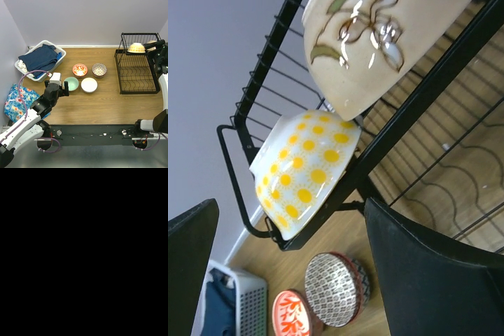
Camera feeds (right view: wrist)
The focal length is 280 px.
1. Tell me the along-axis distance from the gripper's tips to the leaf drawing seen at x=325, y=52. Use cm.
6.4 cm
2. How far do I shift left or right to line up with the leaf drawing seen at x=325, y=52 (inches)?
right by 0.8 in
